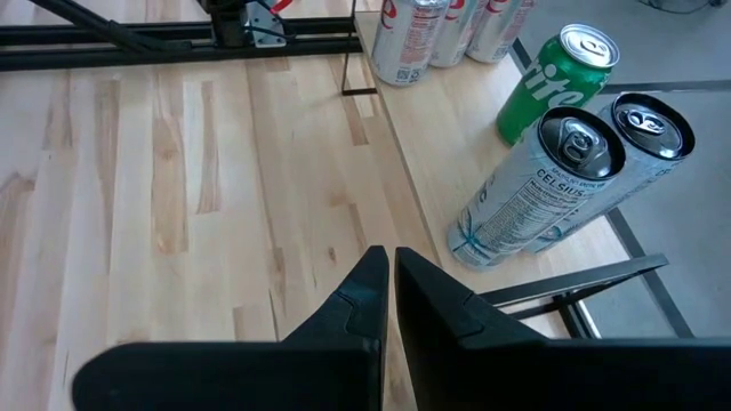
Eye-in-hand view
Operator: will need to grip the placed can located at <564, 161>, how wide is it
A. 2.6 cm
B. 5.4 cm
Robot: B
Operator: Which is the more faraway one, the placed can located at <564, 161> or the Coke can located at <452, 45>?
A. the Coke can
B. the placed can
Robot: A
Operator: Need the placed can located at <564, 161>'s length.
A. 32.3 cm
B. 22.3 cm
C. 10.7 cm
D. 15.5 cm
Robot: D
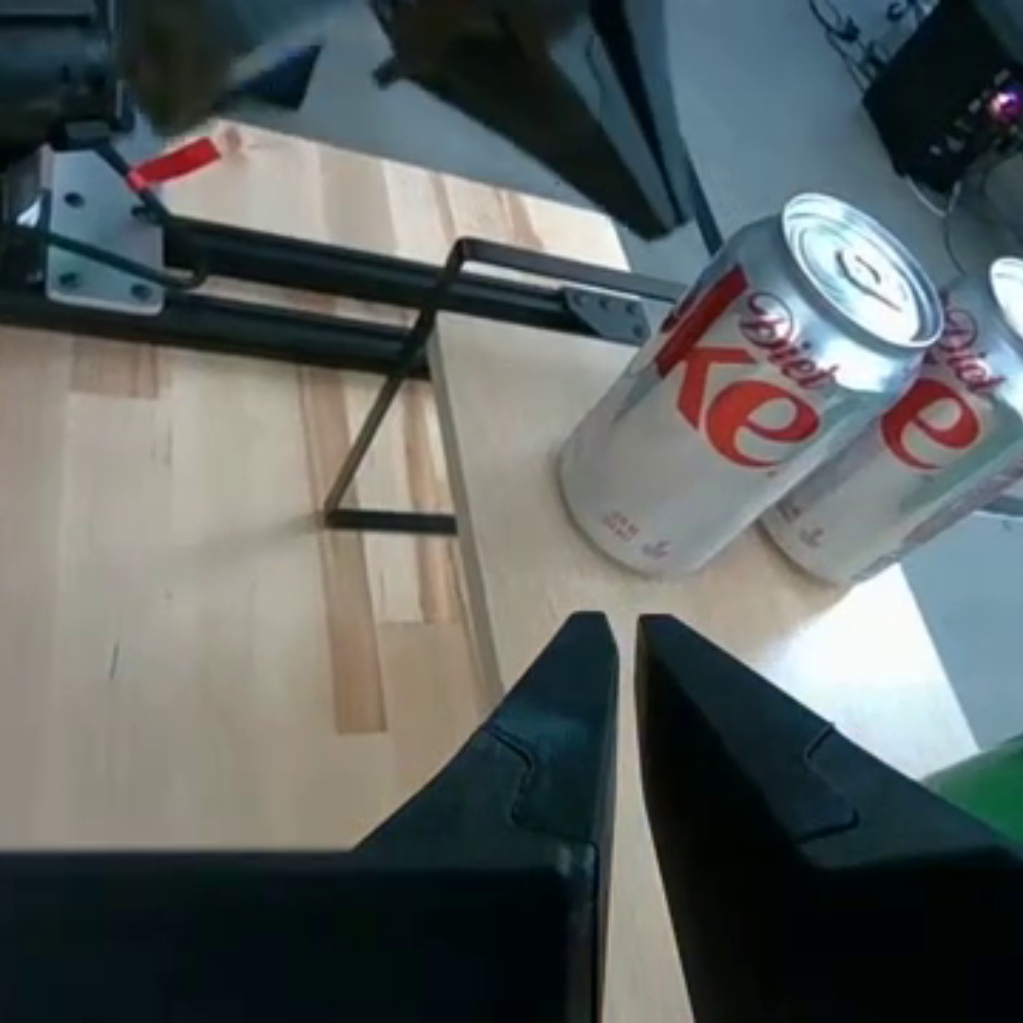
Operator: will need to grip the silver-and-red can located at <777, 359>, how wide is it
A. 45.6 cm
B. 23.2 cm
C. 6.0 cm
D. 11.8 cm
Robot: C
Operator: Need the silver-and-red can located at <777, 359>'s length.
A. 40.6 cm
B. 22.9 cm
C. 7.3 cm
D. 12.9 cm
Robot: D
